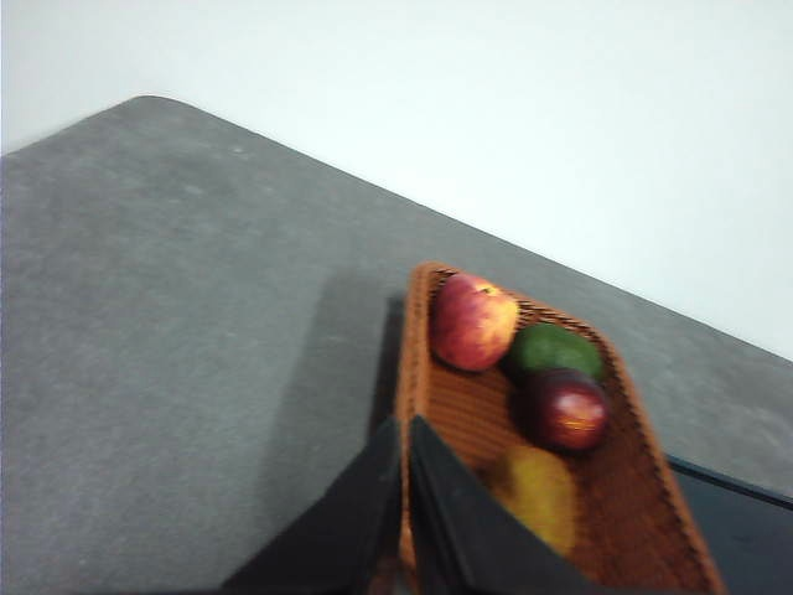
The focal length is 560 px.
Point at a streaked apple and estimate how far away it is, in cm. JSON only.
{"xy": [473, 322], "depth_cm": 42.3}
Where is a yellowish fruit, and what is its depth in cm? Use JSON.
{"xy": [535, 495], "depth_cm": 30.9}
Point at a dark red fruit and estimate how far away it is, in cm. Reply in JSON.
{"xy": [569, 413], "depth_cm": 39.4}
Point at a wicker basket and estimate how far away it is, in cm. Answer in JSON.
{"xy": [415, 373], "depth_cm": 35.0}
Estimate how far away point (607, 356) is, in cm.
48.2
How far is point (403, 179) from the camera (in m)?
0.75
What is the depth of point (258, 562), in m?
0.07
